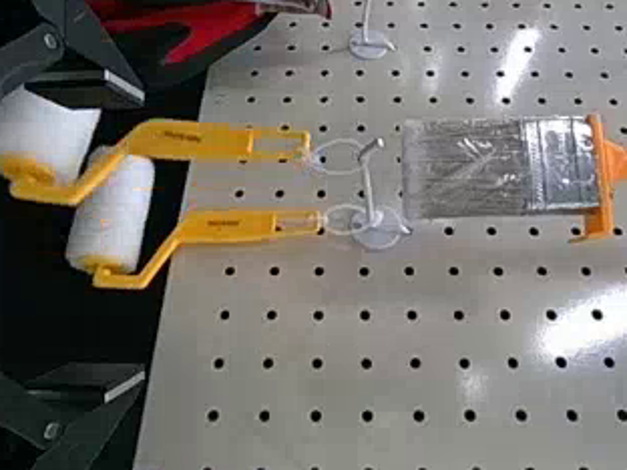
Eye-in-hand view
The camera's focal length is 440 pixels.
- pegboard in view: Yes
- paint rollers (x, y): (113,213)
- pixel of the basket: Not in view
